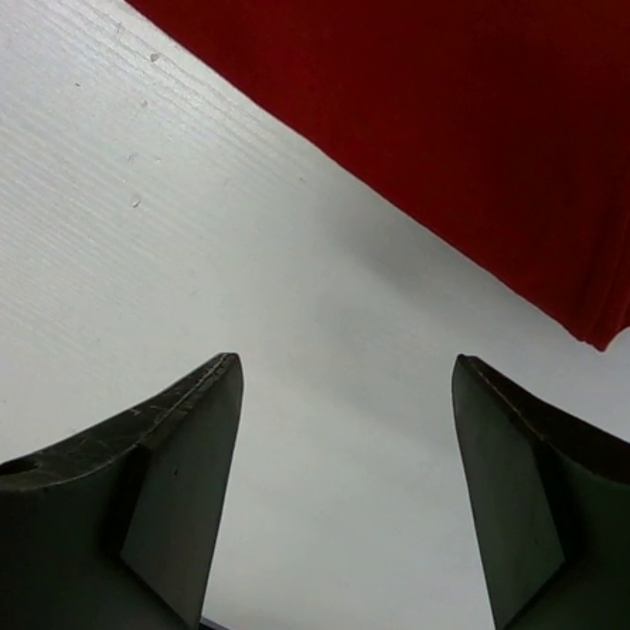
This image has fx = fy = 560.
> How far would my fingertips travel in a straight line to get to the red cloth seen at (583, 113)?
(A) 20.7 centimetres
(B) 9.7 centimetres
(B) 9.7 centimetres
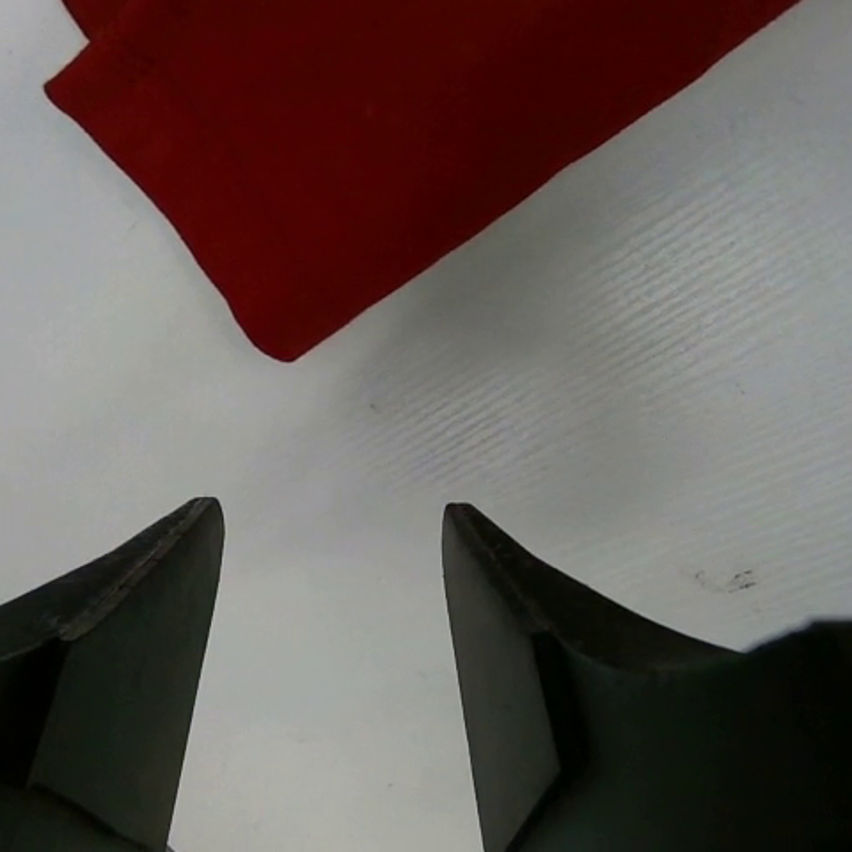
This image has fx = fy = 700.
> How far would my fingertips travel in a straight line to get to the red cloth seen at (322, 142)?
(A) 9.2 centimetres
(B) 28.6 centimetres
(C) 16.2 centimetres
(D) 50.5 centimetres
(A) 9.2 centimetres
